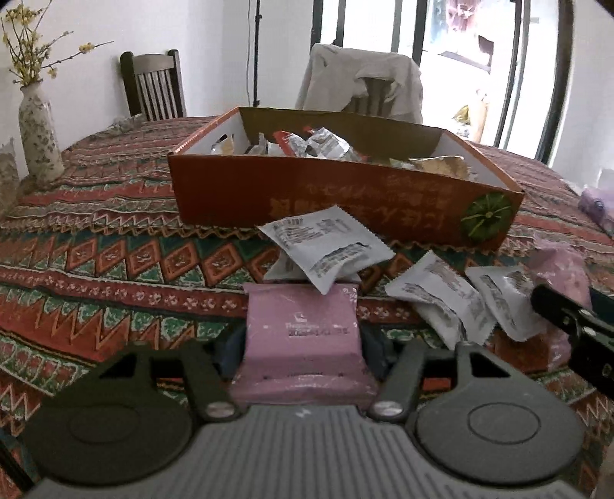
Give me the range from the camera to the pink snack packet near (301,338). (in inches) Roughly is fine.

Estimated at 5 inches.

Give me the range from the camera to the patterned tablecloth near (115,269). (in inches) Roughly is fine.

Estimated at 8 inches.

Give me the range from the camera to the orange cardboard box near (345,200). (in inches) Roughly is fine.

Estimated at 9 inches.

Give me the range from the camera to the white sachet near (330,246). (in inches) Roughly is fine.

Estimated at 7 inches.

